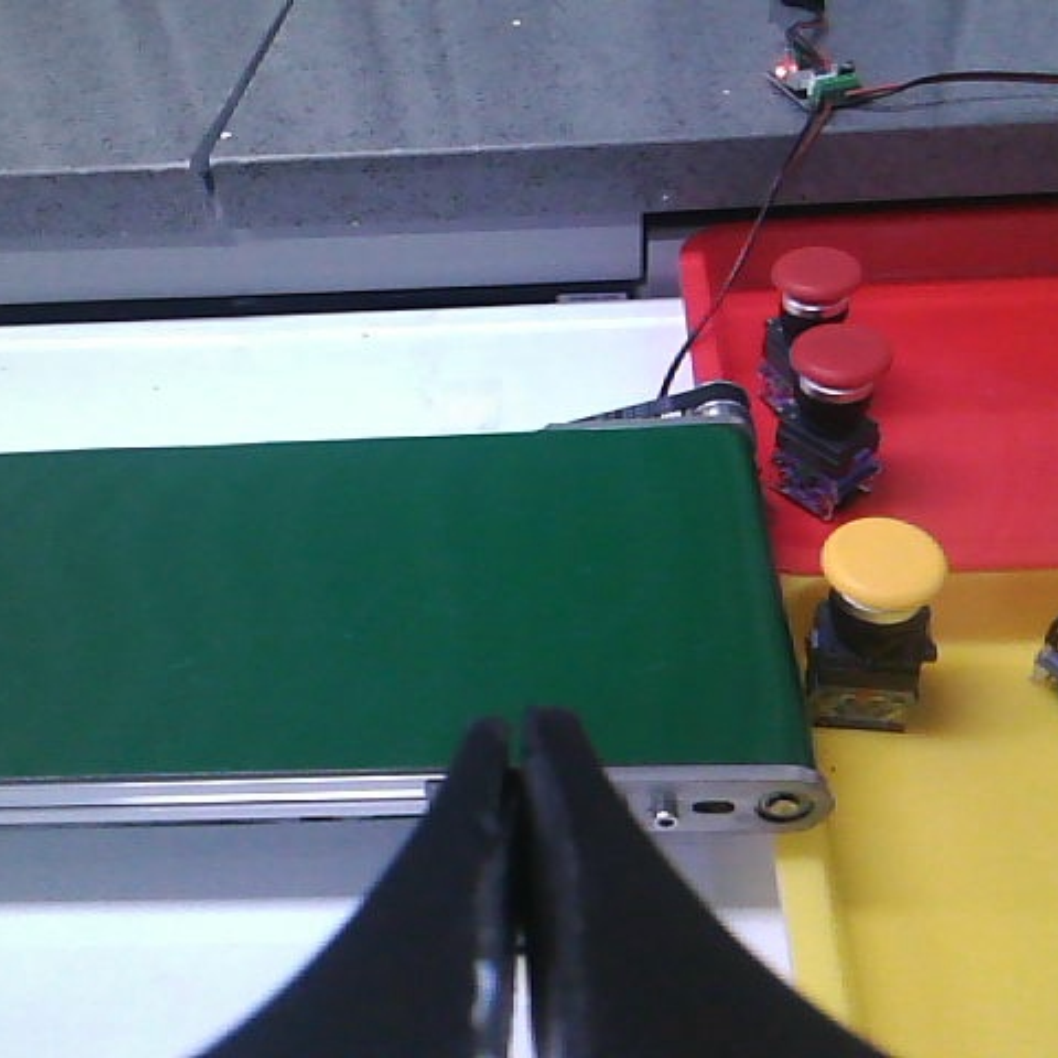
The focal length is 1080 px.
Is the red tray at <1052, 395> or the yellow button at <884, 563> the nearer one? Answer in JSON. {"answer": "yellow button"}
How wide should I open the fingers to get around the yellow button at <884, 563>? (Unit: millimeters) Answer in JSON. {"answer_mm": 36}
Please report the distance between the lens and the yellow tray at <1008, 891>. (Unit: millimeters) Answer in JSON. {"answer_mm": 338}
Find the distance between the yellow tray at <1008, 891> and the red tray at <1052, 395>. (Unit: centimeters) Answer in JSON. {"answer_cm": 25.5}
